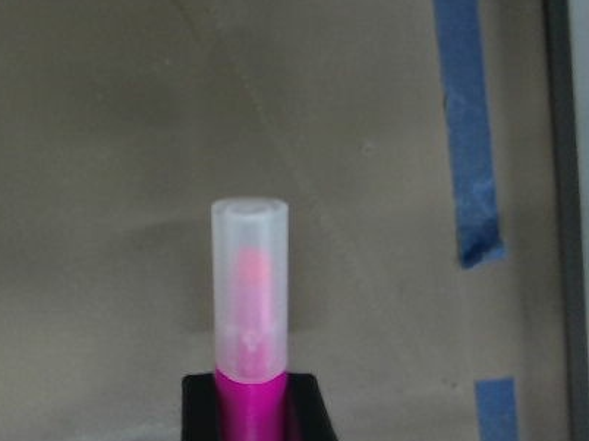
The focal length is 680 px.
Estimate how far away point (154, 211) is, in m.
0.165
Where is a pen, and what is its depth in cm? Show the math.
Pixel: (248, 224)
Endpoints: (216, 359), (286, 359)
Span in pixels = 286 - 216 = 70 px
Physical span ≈ 1.5 cm
Distance from the camera = focal length * physical span / span in pixels = 680 * 1.5 / 70 = 14.6 cm
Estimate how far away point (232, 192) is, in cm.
16.4
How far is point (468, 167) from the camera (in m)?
0.163
